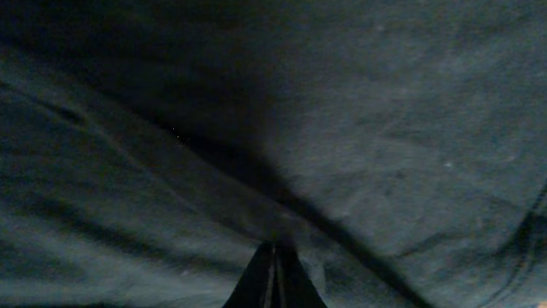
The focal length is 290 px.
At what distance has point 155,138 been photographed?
0.305 feet

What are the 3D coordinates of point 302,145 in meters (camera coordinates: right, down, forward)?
(0.010, -0.003, 0.099)

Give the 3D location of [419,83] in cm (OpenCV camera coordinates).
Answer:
(4.9, -2.4, 9.7)

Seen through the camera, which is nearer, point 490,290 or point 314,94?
point 314,94

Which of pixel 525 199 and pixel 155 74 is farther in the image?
pixel 525 199

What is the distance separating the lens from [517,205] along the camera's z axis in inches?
4.41

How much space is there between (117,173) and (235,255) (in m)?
0.049

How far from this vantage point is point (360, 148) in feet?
0.330

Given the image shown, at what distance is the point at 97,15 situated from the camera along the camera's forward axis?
0.083 m

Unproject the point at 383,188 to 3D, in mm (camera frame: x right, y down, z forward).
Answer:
(40, 12, 105)

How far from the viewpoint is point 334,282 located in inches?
4.44

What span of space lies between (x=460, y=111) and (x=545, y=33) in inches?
1.44

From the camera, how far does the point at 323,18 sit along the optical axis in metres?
0.089

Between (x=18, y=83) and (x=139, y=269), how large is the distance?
7.0 cm

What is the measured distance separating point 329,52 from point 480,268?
0.106 metres

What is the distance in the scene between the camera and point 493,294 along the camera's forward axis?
12.1 cm

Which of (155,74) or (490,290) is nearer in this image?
(155,74)

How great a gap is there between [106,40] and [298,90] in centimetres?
5.9

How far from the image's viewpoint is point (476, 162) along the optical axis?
105 mm

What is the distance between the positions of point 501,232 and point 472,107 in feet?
0.177

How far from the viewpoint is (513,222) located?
11.4cm
